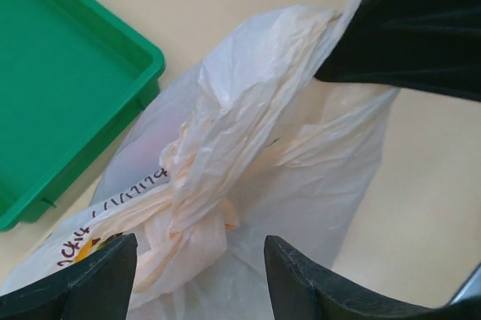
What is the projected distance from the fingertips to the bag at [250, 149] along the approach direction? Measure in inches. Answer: Approx. 0.6in
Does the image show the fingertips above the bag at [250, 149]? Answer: No
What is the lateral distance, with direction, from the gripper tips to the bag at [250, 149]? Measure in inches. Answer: Right: 0.8in
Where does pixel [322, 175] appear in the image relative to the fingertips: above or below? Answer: Above
